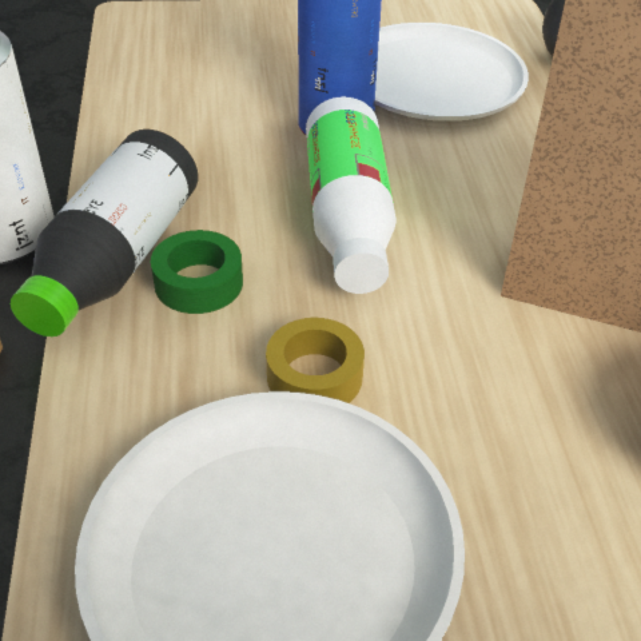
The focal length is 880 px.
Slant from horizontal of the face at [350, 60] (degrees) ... 90
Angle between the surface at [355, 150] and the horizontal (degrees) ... 7
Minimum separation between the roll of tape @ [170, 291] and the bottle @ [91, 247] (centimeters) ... 0.3
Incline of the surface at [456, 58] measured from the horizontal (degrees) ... 0
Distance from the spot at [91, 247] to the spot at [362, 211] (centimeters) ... 14.6
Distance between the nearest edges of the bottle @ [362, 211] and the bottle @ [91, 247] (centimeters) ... 6.8
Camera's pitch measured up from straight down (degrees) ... 45
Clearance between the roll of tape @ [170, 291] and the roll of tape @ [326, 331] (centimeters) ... 4.7
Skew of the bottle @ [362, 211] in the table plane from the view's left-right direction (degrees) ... 87
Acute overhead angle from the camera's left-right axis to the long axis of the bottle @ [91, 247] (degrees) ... 72
